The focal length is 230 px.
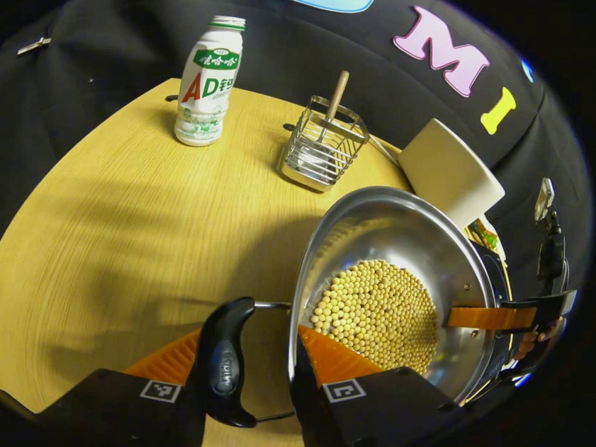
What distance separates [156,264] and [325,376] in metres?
0.15

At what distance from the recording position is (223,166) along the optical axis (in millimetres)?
257

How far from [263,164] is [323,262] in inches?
6.59

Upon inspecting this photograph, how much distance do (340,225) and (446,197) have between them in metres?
0.30

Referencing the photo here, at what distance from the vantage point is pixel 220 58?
161 mm

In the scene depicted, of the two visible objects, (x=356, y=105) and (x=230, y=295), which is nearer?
(x=230, y=295)

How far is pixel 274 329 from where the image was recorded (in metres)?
0.16

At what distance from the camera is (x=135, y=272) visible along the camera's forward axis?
0.462 ft

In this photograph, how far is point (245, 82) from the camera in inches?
18.84

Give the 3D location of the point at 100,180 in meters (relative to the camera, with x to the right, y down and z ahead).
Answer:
(-0.196, -0.053, 0.166)

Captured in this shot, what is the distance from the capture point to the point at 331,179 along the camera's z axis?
281mm

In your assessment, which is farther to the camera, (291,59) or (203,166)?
(291,59)

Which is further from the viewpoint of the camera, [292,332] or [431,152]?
[431,152]

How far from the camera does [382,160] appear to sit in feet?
1.59

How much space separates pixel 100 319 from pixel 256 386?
0.13 metres

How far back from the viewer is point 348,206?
0.19 metres

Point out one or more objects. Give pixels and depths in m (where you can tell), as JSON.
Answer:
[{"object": "steel pot", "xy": [388, 230], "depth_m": 0.249}, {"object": "wire basket", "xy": [324, 149]}, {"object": "white drink bottle", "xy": [207, 81], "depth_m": 0.178}, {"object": "wooden table", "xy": [119, 216], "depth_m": 0.159}]

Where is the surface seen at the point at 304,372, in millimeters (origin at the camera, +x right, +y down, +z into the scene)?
(6, 76, 84)
